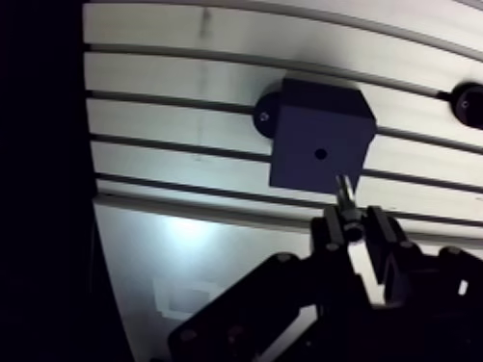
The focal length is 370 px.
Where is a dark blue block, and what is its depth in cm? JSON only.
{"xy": [326, 126], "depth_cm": 28.1}
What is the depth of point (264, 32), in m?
0.306
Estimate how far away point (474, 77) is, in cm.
32.5
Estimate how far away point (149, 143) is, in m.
0.372
